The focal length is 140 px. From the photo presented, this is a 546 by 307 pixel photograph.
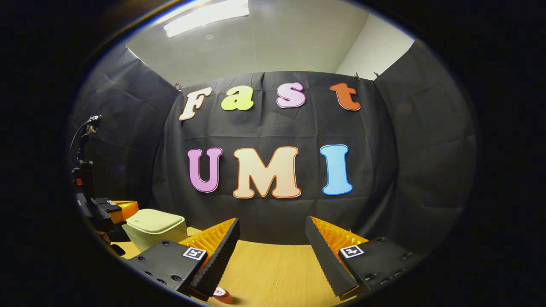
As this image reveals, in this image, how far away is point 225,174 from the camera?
2.362 feet

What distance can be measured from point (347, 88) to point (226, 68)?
2.270 meters

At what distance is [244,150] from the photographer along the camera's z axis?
74.0 centimetres

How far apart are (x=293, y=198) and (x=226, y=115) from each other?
69.6 cm

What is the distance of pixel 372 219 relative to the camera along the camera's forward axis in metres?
0.538

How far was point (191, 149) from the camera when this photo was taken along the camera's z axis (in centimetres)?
77.0

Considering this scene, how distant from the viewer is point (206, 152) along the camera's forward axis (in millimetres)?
749

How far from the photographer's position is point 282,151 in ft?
2.341

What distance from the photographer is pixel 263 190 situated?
67.8 cm

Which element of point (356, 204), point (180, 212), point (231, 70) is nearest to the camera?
point (356, 204)

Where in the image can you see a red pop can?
[222, 293]

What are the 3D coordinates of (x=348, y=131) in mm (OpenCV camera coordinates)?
(432, -165, 685)

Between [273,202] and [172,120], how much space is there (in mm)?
1053

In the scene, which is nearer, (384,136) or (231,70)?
(384,136)

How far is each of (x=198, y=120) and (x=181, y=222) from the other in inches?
30.36

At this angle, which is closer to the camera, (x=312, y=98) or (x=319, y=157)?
(x=319, y=157)

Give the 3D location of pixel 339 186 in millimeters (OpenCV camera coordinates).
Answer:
(333, 166, 614)

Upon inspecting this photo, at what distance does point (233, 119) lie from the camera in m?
0.794
